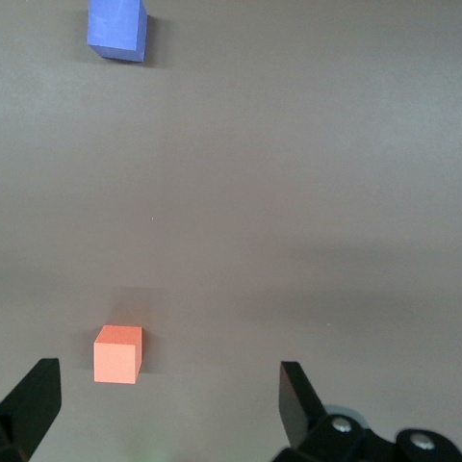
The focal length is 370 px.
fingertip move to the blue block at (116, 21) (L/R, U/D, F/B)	8.2 centimeters to the left, 27.5 centimeters up, 30.6 centimeters forward.
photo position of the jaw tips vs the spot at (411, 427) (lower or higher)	Higher.
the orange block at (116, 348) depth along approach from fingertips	35.2 centimeters.
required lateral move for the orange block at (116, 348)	Left.
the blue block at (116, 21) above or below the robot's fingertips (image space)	Above.
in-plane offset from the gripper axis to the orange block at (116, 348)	10.1 centimeters to the left, 14.8 centimeters down.
